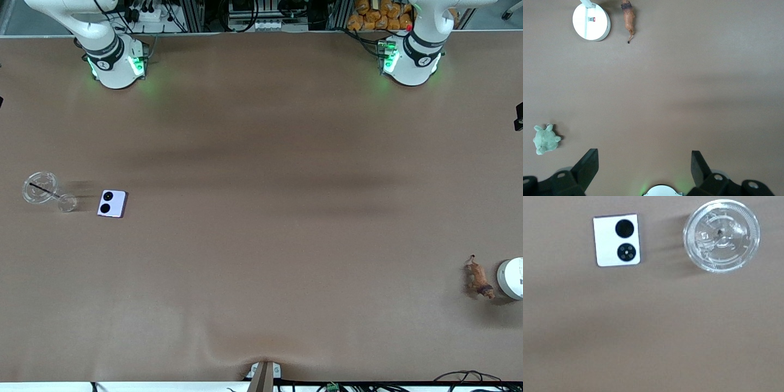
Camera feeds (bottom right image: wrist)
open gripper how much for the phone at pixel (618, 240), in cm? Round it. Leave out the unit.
8
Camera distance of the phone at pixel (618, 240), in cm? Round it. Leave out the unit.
65
